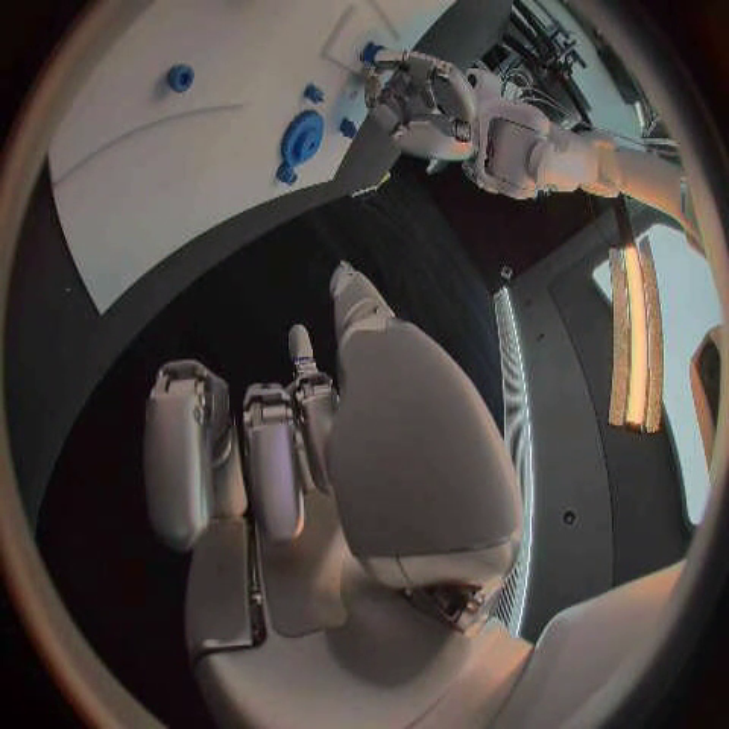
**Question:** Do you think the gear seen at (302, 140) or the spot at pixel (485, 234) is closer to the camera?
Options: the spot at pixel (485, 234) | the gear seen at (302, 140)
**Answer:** the gear seen at (302, 140)

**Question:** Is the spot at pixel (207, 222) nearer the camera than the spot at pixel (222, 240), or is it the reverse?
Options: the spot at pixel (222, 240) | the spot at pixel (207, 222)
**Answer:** the spot at pixel (207, 222)

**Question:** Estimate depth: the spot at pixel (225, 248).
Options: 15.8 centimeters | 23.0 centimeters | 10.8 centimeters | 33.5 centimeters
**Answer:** 23.0 centimeters

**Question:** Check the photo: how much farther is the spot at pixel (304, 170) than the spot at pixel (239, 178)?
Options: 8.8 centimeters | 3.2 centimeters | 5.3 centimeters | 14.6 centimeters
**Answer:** 8.8 centimeters

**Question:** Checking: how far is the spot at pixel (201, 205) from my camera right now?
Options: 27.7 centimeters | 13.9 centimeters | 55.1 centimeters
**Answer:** 13.9 centimeters

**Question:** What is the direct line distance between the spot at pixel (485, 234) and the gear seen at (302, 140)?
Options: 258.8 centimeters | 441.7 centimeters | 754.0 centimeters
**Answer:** 258.8 centimeters

